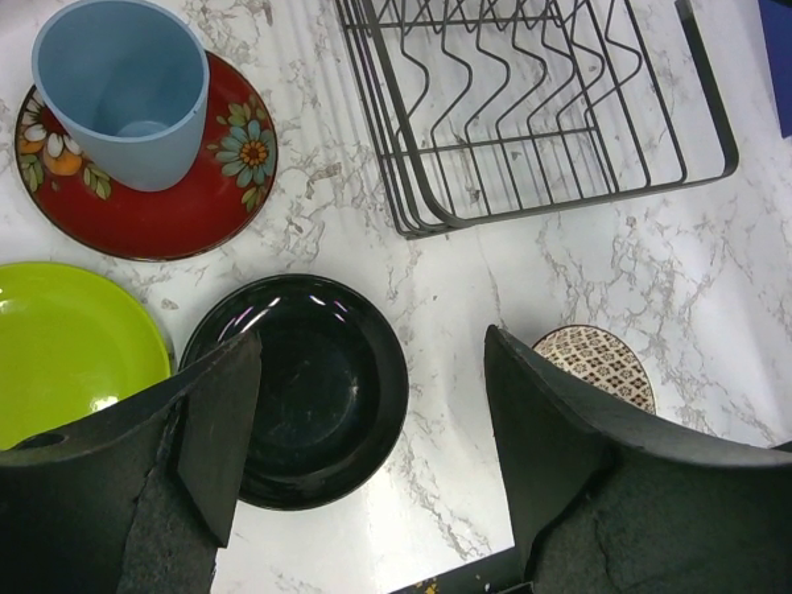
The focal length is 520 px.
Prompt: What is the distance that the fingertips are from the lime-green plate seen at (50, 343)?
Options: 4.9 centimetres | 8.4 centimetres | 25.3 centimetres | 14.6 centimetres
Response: 25.3 centimetres

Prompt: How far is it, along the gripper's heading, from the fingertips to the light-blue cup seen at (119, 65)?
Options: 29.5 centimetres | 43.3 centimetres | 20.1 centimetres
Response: 20.1 centimetres

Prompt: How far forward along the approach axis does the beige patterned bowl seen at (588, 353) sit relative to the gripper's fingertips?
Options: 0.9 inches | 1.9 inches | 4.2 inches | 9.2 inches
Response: 4.2 inches

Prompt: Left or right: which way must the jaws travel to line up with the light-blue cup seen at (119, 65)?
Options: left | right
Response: left

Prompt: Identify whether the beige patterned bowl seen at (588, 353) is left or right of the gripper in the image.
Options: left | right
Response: right

